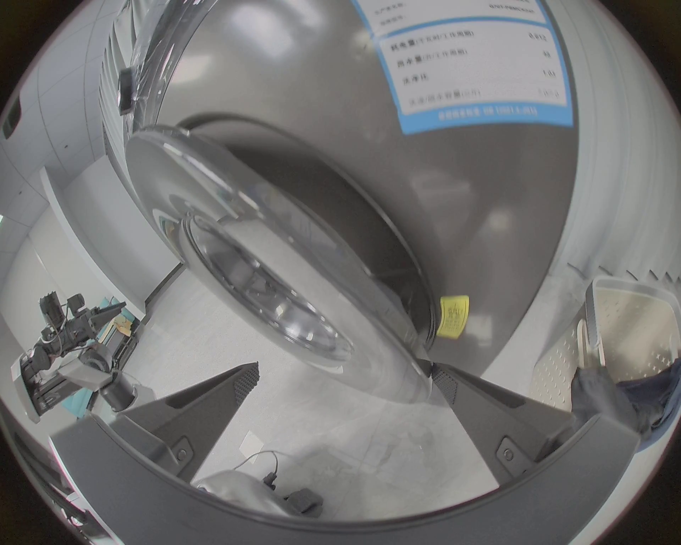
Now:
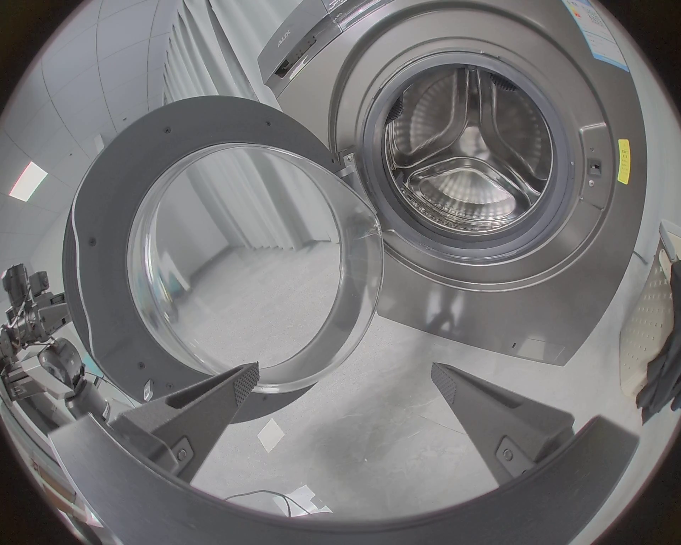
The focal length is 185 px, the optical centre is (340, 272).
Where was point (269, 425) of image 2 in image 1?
[223, 444]
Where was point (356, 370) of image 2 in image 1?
[280, 398]
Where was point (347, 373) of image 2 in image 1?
[273, 400]
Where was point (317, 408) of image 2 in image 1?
[254, 430]
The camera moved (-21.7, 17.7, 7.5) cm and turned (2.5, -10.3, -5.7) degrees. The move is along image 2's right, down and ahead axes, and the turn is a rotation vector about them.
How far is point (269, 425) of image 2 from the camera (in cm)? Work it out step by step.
Same point in image 1: (223, 444)
Lens distortion: too large to triangulate
Estimated depth: about 47.1 cm
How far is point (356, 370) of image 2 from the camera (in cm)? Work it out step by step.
Same point in image 1: (280, 398)
Lens distortion: too large to triangulate
Estimated depth: about 53.6 cm
